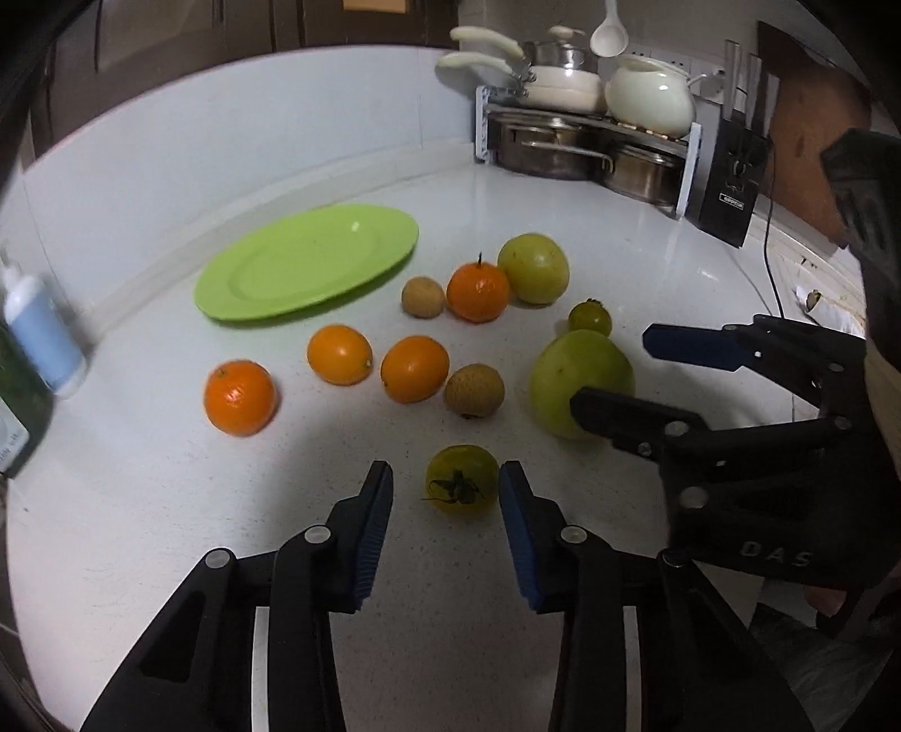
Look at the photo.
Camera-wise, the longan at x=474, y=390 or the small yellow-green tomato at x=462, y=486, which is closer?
the small yellow-green tomato
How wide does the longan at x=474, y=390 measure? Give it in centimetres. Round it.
~3 cm
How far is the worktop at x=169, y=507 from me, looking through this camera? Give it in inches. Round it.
~5 in
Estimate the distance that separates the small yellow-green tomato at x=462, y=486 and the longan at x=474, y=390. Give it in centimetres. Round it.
~5 cm
